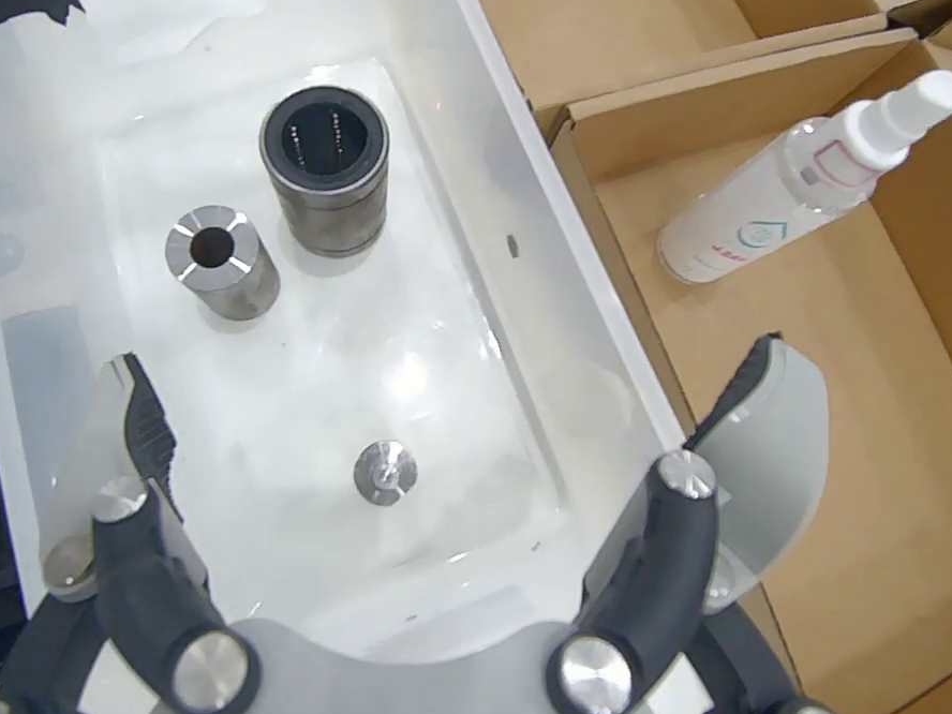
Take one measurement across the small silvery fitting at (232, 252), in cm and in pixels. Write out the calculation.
Actual size ≈ 3.6 cm
Endpoints: (196, 295), (254, 228)
Apparent size = √((254 − 196)² + (295 − 228)²) = 89 px
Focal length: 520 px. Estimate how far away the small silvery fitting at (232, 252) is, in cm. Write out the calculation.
Depth = focal length × actual size / apparent size = 520 × 3.6 / 89 = 21.0 cm
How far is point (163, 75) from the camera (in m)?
0.26
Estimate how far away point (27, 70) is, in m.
0.23
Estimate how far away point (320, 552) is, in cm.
24.0
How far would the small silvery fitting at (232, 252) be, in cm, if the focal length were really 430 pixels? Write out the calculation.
Depth = focal length × actual size / apparent size = 430 × 3.6 / 89 = 17.4 cm
